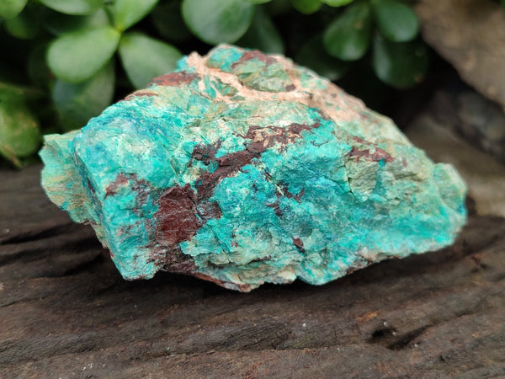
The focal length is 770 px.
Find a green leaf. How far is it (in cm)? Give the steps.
Position in the image: (82, 53)
Edge pixels: (50, 68), (119, 34)
Apparent size = √((119 − 50)² + (68 − 34)²) = 77 px
Actual size ≈ 2.7 cm
Depth = focal length × actual size / apparent size = 770 × 2.7 / 77 = 27.0 cm
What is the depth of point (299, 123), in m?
0.241
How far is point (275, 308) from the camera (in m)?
0.249
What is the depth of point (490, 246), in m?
0.285
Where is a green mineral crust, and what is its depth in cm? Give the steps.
Position in the image: (249, 177)
Edge pixels: (44, 160), (465, 194)
Apparent size = √((465 − 44)² + (194 − 160)²) = 422 px
Actual size ≈ 13.1 cm
Depth = focal length × actual size / apparent size = 770 × 13.1 / 422 = 23.9 cm
